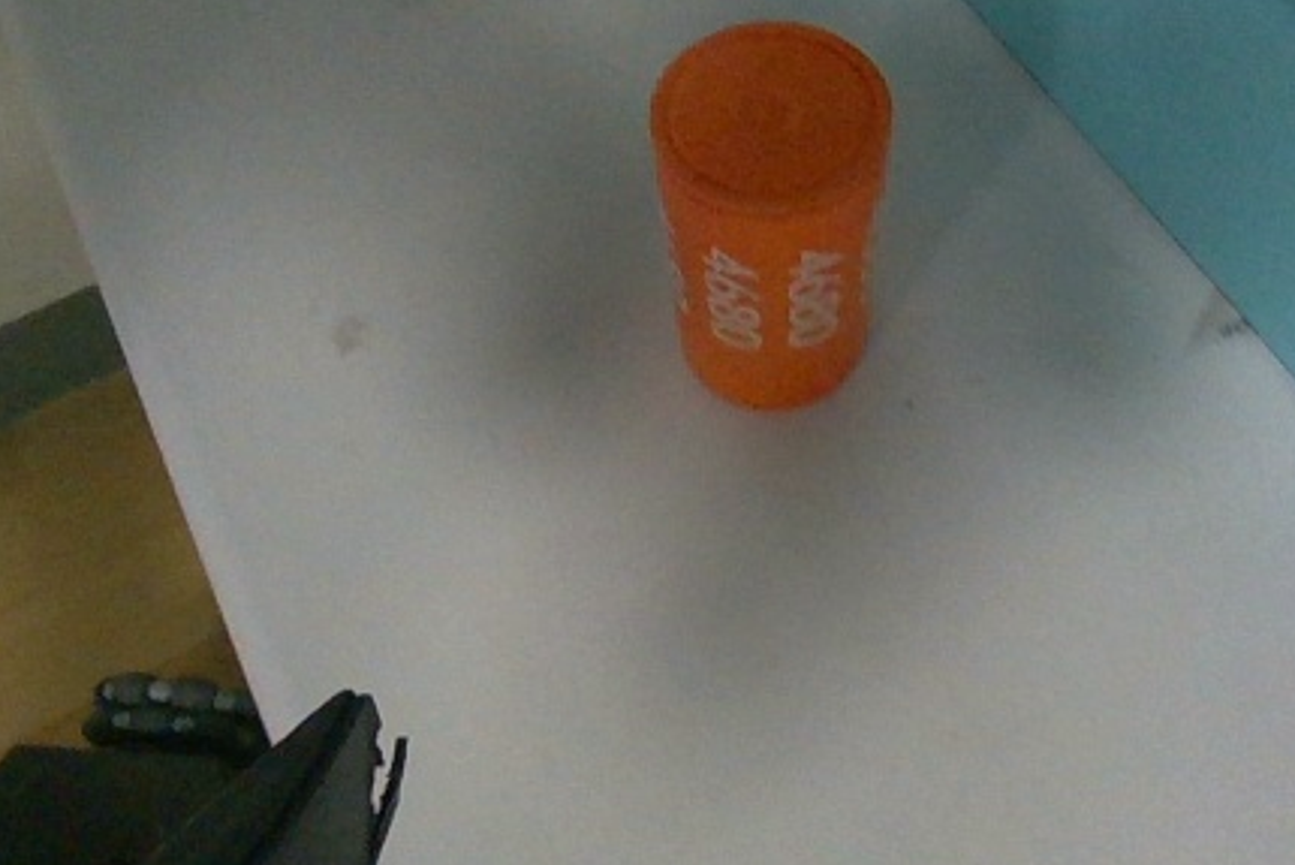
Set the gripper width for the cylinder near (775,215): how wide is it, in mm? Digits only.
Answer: 40
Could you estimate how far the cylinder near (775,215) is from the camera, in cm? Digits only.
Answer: 21.5
